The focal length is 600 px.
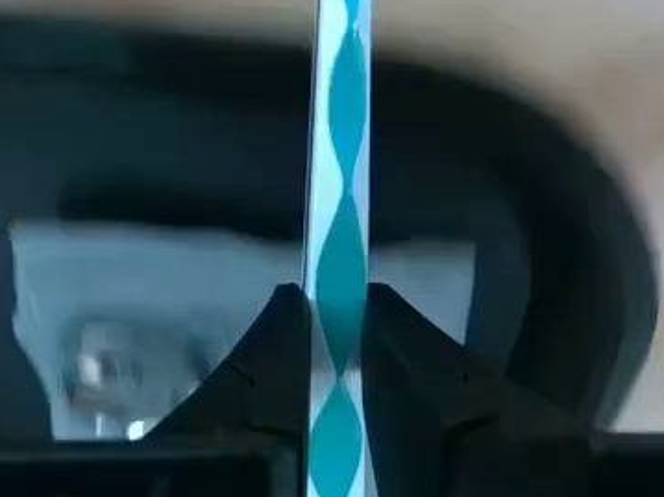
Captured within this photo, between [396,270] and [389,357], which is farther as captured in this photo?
[396,270]

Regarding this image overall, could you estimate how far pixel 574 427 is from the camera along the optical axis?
64 millimetres

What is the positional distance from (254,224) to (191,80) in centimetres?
3.8

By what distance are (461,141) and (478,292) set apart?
4.2cm

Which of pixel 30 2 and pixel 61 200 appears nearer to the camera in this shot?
pixel 30 2

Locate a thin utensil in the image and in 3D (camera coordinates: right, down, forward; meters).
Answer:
[343, 237], at (0.002, -0.002, 0.096)

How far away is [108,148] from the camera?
0.141 meters

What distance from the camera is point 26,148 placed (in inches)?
5.59

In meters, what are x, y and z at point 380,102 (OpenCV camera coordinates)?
(0.011, -0.033, 0.134)

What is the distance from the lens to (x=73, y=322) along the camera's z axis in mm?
163

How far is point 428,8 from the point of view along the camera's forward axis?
0.123 meters

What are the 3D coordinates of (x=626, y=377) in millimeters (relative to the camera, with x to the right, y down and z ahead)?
(80, 35, 171)

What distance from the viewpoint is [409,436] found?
0.081 meters

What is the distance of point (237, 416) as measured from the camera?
6.2 cm

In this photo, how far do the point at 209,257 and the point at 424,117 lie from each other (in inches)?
2.45

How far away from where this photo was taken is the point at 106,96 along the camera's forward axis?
0.443 feet

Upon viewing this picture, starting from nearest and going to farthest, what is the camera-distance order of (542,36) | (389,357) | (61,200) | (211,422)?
(211,422)
(389,357)
(542,36)
(61,200)

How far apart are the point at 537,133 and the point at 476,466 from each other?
0.304 ft
